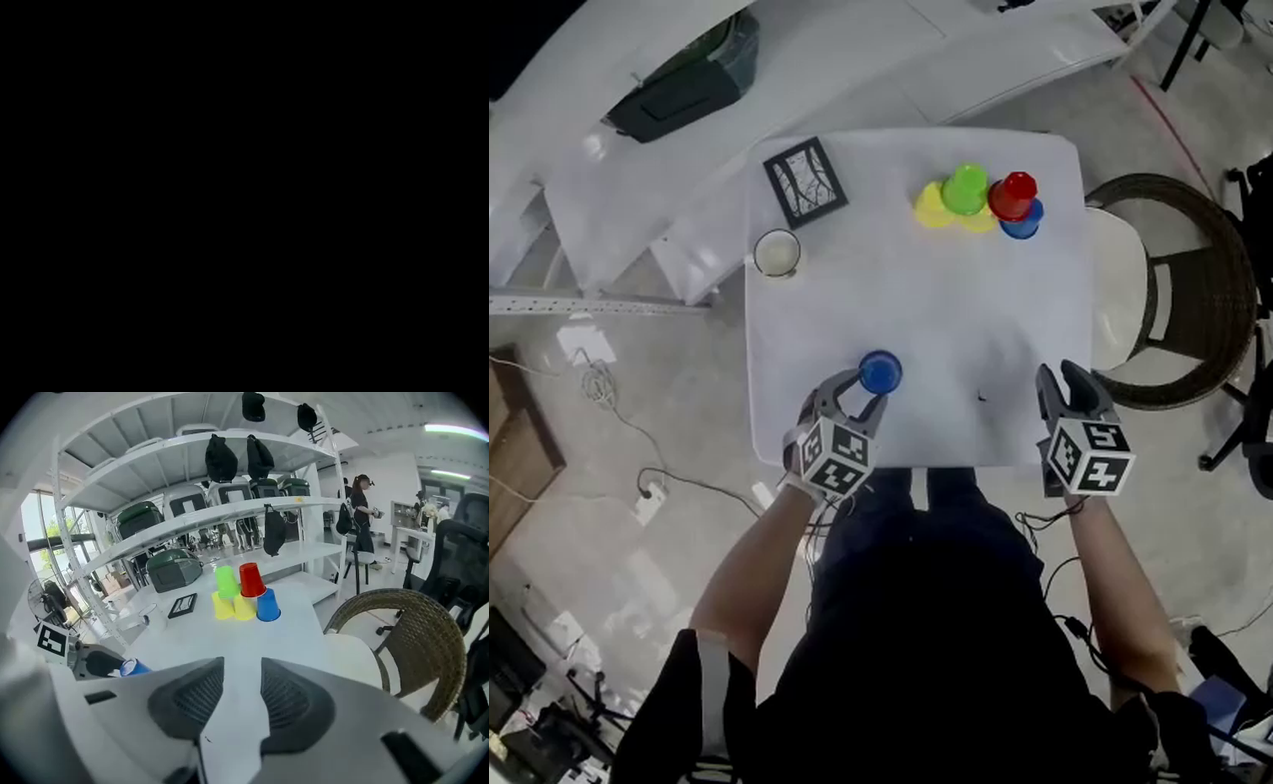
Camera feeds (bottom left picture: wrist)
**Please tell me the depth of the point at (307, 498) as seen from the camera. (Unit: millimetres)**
Approx. 716 mm

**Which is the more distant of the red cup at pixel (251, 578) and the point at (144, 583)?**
The point at (144, 583)

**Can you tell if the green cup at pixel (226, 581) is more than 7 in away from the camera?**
Yes

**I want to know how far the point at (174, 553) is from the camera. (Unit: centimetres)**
Approx. 71.4 cm

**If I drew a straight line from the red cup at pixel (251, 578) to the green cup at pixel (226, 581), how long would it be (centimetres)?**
Approx. 7.3 cm

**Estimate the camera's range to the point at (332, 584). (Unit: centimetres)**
Approx. 125.4 cm

